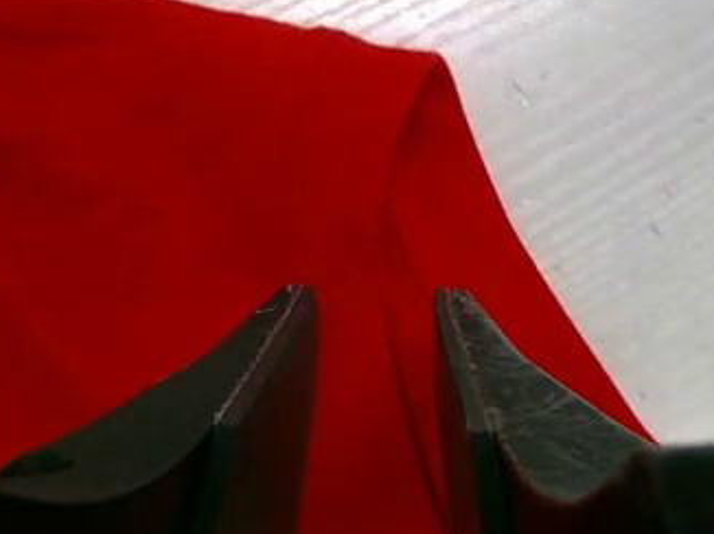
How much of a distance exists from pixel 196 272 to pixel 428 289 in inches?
1.84

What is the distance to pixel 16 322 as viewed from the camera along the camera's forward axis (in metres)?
0.175

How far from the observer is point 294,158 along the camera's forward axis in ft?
0.562

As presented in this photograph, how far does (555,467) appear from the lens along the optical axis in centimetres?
7.2

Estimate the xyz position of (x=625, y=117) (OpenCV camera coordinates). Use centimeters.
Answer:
(5.7, -3.2, 17.6)

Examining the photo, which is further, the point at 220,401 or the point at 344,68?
the point at 344,68

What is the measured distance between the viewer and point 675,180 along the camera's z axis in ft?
0.580

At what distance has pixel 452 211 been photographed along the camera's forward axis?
0.574 ft

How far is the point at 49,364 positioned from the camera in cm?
17.5

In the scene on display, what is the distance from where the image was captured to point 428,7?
0.578 feet

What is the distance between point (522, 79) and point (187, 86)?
0.069 m

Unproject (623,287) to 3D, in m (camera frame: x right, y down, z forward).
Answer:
(0.056, 0.004, 0.178)

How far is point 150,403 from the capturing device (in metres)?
0.095

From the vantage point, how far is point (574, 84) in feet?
0.578

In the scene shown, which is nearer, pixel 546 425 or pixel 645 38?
pixel 546 425

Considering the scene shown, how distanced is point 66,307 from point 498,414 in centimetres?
11.4

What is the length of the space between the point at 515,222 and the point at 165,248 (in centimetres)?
7.2

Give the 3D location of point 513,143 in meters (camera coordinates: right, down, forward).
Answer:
(0.033, -0.026, 0.177)

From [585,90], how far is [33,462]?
0.136 meters

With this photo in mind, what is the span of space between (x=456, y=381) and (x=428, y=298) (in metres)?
0.076

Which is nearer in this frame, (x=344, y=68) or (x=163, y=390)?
(x=163, y=390)
